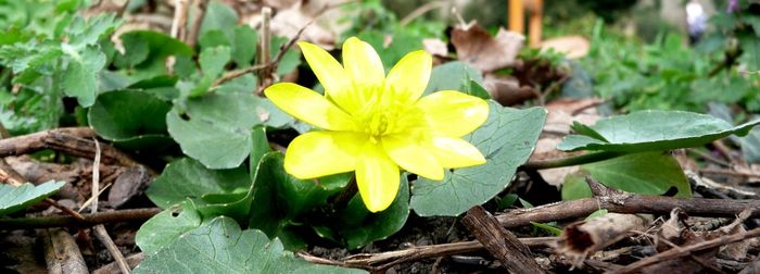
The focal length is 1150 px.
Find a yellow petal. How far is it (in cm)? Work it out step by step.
Location: (308, 107)
Opposite edges: (266, 88), (354, 127)
Span in the image = sqrt((354 - 266)^2 + (127 - 88)^2) = 96 px
True span: about 1.7 cm
Depth = focal length * true span / span in the image = 1150 * 1.7 / 96 = 20.4 cm
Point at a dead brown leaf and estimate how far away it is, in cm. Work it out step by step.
Location: (486, 47)
Opposite edges: (452, 41), (519, 51)
Span in the image = sqrt((519 - 452)^2 + (51 - 41)^2) = 68 px
True span: about 2.0 cm
Depth = focal length * true span / span in the image = 1150 * 2.0 / 68 = 33.8 cm
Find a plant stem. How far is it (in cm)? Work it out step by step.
Location: (571, 160)
Opposite edges: (520, 167), (627, 153)
Span in the image = sqrt((627 - 520)^2 + (167 - 153)^2) = 108 px
True span: about 2.3 cm
Depth = focal length * true span / span in the image = 1150 * 2.3 / 108 = 24.5 cm
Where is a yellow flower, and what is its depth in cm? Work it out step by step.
Location: (377, 122)
Opposite edges: (264, 91), (477, 148)
Span in the image = sqrt((477 - 264)^2 + (148 - 91)^2) = 220 px
True span: about 3.9 cm
Depth = focal length * true span / span in the image = 1150 * 3.9 / 220 = 20.4 cm
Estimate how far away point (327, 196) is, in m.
0.232
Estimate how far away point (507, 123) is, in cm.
22.8
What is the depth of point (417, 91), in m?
0.211
